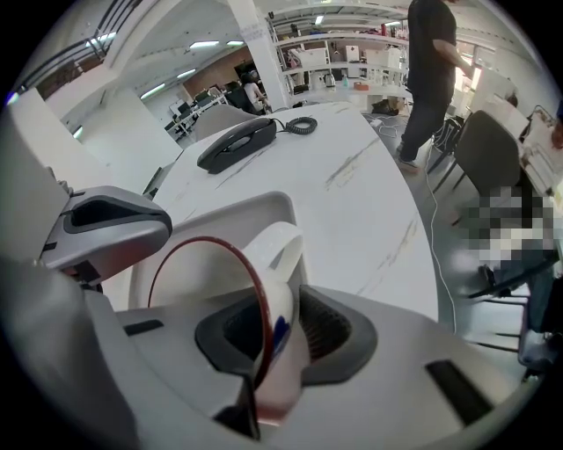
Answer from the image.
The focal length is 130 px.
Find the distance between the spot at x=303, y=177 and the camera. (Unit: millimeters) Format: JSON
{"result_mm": 208}
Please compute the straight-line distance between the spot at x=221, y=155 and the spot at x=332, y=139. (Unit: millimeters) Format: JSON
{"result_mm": 235}
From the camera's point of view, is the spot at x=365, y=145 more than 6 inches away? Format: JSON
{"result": true}
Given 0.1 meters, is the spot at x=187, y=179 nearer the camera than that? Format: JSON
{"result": false}
